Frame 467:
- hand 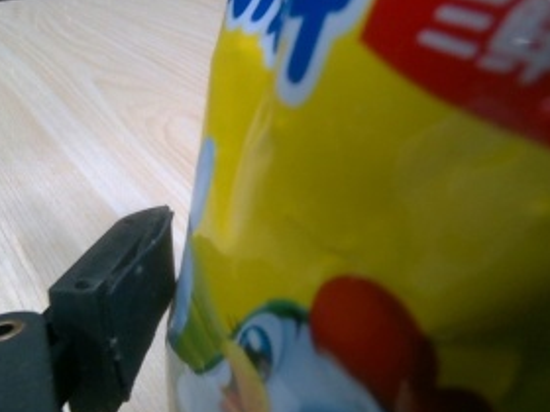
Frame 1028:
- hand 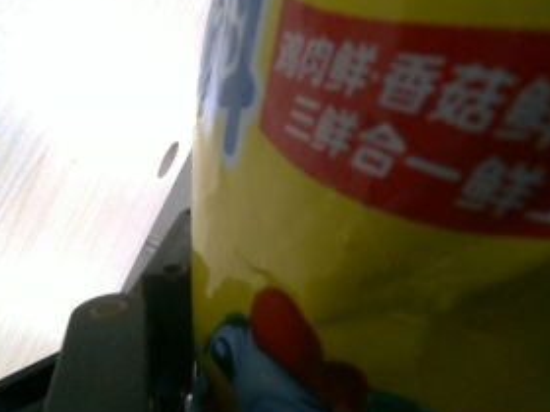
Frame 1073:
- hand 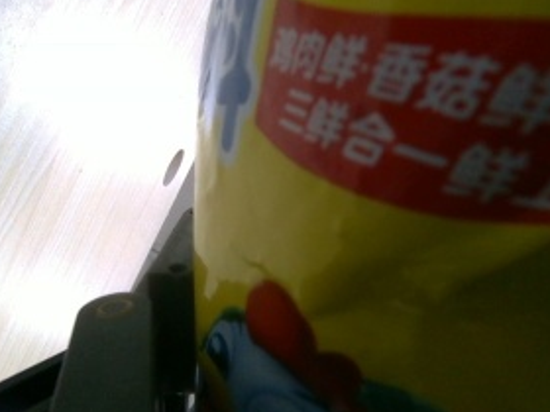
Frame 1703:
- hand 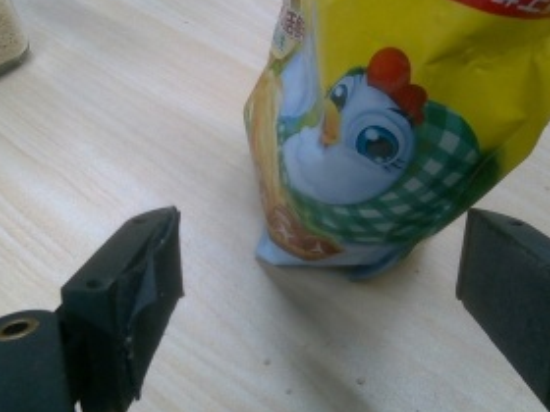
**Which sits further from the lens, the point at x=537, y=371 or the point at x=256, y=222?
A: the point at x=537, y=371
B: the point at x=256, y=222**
B: the point at x=256, y=222

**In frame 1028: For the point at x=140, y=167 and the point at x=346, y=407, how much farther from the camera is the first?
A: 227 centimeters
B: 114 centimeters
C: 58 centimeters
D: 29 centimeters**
D: 29 centimeters

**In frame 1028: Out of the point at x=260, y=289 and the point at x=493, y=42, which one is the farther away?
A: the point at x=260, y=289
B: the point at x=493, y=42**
A: the point at x=260, y=289

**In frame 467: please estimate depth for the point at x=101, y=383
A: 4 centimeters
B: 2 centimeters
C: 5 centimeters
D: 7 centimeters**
D: 7 centimeters

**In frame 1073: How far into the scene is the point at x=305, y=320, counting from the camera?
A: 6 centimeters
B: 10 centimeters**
A: 6 centimeters

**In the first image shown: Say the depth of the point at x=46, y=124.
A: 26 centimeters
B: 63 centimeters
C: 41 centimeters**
A: 26 centimeters

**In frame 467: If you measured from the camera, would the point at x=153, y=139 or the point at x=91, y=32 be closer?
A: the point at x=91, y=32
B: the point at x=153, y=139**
B: the point at x=153, y=139

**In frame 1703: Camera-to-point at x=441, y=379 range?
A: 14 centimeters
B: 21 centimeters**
A: 14 centimeters

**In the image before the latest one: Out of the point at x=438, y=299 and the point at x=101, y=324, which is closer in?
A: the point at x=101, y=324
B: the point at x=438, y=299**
B: the point at x=438, y=299

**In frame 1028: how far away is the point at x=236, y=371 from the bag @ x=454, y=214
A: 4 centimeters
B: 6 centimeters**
A: 4 centimeters

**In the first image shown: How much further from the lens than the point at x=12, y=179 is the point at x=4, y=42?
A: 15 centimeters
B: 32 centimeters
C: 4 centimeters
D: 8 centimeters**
A: 15 centimeters

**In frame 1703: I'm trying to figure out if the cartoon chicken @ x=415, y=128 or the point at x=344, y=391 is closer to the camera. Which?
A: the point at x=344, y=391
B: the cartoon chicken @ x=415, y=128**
B: the cartoon chicken @ x=415, y=128

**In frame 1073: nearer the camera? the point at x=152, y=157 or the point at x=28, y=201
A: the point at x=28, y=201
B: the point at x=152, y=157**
A: the point at x=28, y=201

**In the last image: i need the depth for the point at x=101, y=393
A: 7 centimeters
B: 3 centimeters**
A: 7 centimeters

